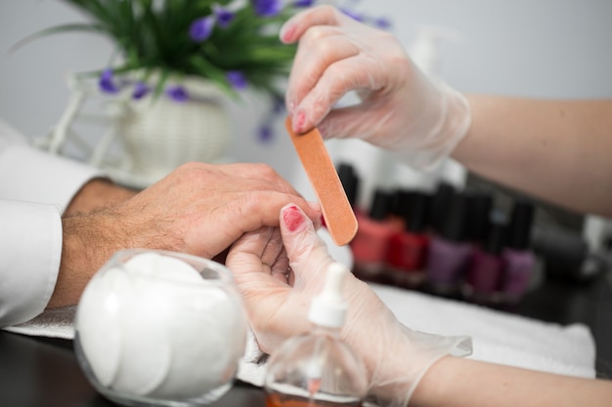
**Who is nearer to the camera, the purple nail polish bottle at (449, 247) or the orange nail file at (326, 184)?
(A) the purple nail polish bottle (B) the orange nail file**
B

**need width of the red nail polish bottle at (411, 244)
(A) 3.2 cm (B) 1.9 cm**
A

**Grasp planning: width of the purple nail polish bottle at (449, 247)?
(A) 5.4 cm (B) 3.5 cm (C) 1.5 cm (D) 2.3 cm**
B

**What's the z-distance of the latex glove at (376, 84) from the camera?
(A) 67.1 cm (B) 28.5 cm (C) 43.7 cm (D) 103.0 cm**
A

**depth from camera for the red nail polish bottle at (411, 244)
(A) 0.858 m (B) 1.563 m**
A

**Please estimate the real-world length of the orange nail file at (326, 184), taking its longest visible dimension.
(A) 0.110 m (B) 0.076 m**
B

